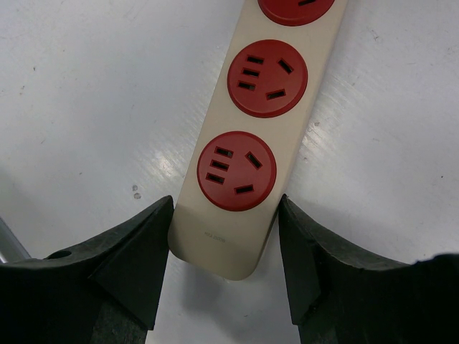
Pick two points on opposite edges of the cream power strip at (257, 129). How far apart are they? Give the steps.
Actual span ≈ 4.6 cm
Opposite edges: (207, 112), (300, 144)
Span in pixels = √((300 − 207)² + (144 − 112)²) = 98 px
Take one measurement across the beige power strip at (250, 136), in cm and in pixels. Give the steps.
Actual span ≈ 11.7 cm
Opposite edges: (206, 269), (288, 26)
Span in pixels = √((288 − 206)² + (269 − 26)²) = 256 px
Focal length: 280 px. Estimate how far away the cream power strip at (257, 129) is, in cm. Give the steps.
Distance from the camera = focal length × actual span ÷ span in pixels = 280 × 4.6 ÷ 98 = 13.1 cm
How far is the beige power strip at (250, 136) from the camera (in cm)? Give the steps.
Distance from the camera = focal length × actual span ÷ span in pixels = 280 × 11.7 ÷ 256 = 12.8 cm
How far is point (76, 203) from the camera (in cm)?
17.8
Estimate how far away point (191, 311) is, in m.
0.16
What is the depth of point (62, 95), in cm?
18.6
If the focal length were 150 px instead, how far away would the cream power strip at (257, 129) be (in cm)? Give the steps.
Distance from the camera = focal length × actual span ÷ span in pixels = 150 × 4.6 ÷ 98 = 7.0 cm
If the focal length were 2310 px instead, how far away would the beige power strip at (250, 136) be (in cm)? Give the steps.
Distance from the camera = focal length × actual span ÷ span in pixels = 2310 × 11.7 ÷ 256 = 105.6 cm
